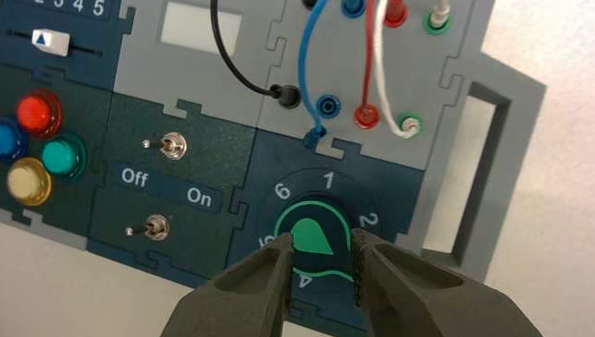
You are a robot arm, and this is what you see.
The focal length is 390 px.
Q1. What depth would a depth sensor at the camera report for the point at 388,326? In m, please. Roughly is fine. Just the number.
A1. 0.11

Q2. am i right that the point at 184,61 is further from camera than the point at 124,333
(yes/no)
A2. No

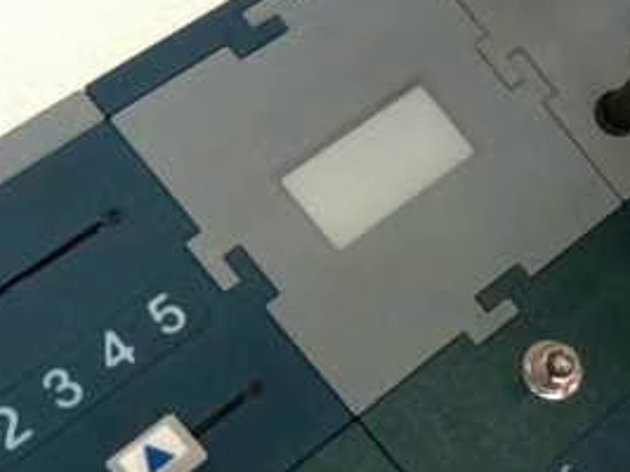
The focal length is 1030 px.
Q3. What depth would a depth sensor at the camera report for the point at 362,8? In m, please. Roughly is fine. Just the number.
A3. 0.30

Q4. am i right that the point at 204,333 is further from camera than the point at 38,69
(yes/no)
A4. No

